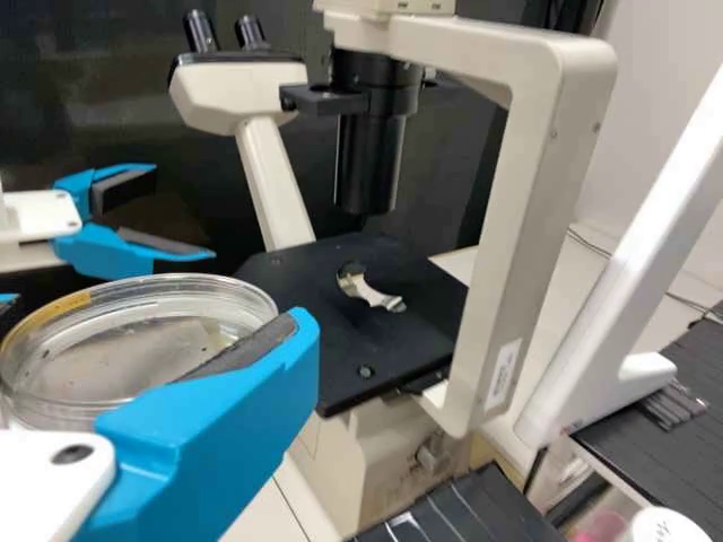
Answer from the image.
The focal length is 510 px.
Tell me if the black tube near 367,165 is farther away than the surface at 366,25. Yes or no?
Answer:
yes
